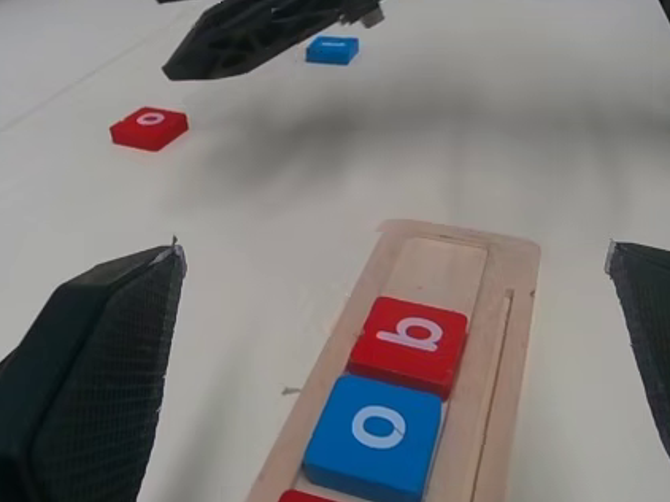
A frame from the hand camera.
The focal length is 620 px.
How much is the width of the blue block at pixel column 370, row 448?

26 mm

